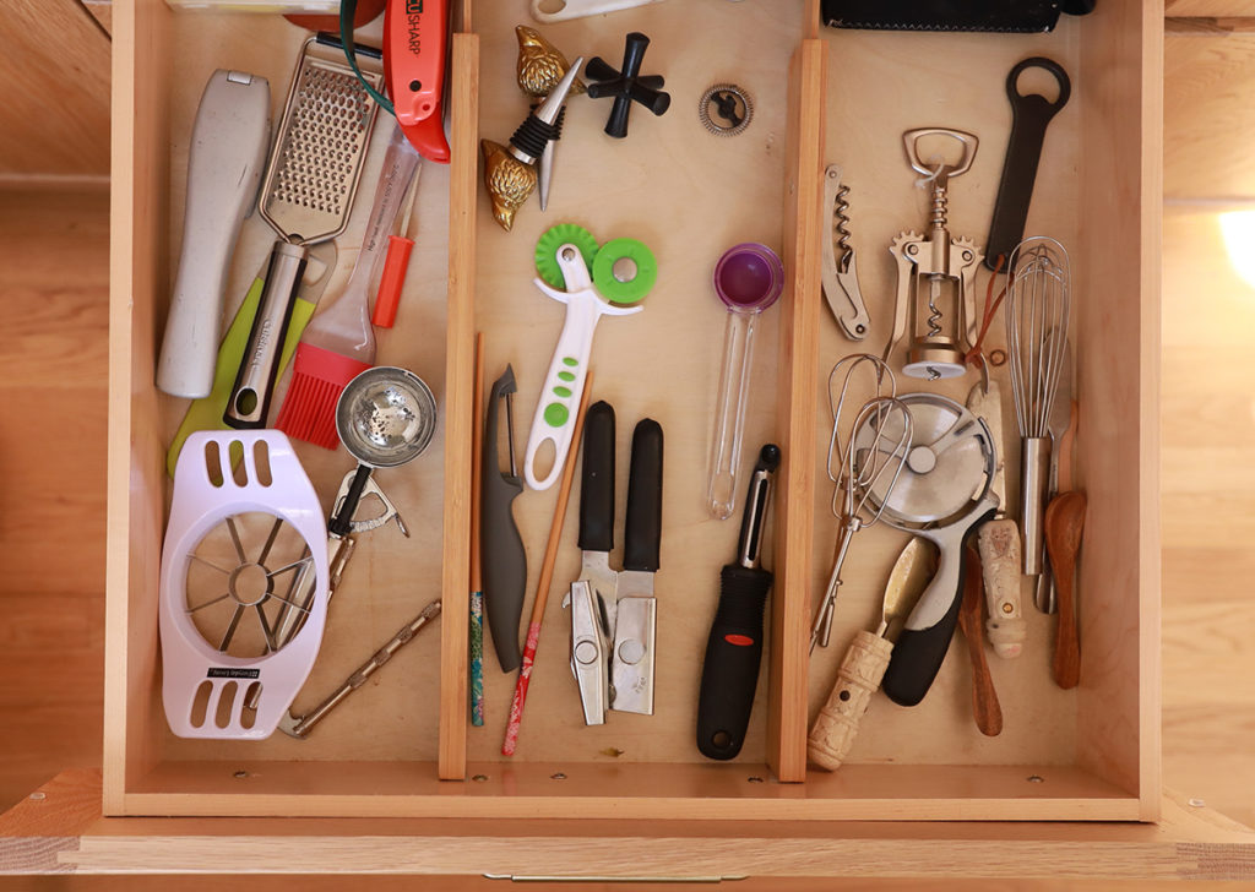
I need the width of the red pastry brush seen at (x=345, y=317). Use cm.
Maybe 3.6 centimetres.
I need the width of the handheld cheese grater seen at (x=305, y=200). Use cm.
Maybe 5.3 centimetres.
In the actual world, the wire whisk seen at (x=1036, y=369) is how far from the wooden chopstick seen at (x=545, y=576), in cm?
It's about 33.6 centimetres.
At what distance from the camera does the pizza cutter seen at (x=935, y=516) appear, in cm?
I'd estimate 101.6 centimetres.
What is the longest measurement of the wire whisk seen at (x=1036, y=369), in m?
It's 0.215 metres long.
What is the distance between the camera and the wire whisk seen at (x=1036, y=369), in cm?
Maybe 103.5 centimetres.
